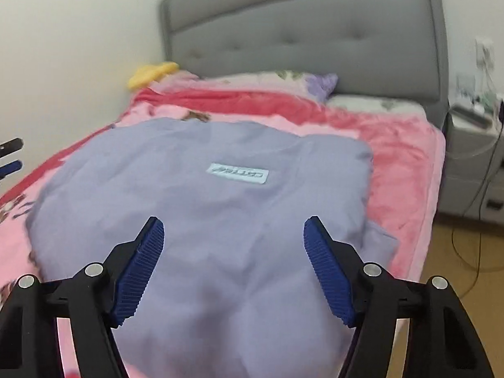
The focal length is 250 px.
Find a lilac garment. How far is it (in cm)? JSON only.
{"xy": [218, 209], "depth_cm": 18.9}
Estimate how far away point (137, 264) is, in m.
0.083
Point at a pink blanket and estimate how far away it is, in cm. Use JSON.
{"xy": [404, 161], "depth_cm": 43.4}
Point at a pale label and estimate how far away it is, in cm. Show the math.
Pixel: (237, 172)
Endpoints: (207, 169), (267, 177)
Apparent size = √((267 - 207)² + (177 - 169)²) = 61 px
Physical size ≈ 5.6 cm
Distance from the camera = focal length · physical size / apparent size = 250 · 5.6 / 61 = 23.0 cm
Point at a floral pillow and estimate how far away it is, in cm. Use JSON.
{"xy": [300, 80], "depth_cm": 84.9}
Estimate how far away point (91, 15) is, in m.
1.137
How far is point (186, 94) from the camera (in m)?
1.027
